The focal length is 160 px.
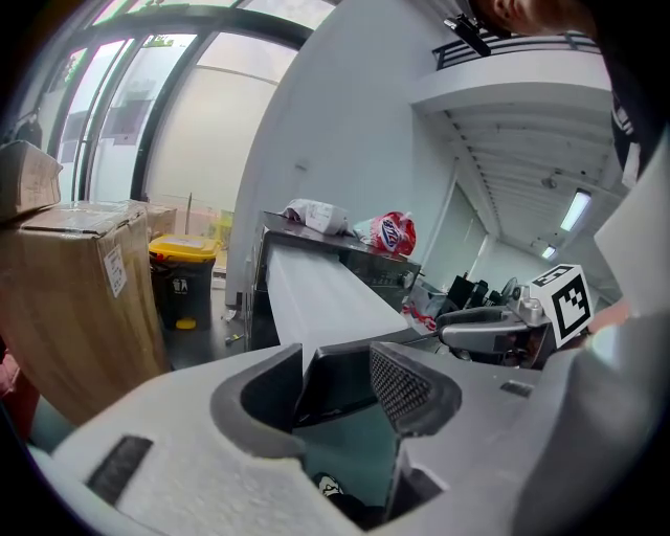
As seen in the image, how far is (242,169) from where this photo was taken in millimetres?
1038

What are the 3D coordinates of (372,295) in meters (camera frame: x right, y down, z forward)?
(0.063, 0.048, 0.256)

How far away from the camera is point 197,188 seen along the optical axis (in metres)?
0.946

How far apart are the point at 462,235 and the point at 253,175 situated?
12.247 feet

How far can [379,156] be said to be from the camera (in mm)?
1236

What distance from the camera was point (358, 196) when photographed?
51.49 inches

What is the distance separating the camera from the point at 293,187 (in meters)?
1.057

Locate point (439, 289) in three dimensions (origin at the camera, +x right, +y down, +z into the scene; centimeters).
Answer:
(232.5, 50.1, 310.9)

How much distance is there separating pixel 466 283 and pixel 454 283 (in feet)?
0.711

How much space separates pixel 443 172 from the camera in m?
1.689

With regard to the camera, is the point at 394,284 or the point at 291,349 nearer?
the point at 291,349

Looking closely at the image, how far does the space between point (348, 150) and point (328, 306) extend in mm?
1356

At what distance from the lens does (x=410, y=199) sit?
5.229 ft

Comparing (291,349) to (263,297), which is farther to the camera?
(263,297)

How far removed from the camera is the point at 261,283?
13.00 inches

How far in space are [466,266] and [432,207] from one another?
298.6 centimetres

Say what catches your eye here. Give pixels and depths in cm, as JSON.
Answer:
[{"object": "drawer", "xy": [314, 298], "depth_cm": 19.5}]

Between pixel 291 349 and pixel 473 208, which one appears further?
pixel 473 208
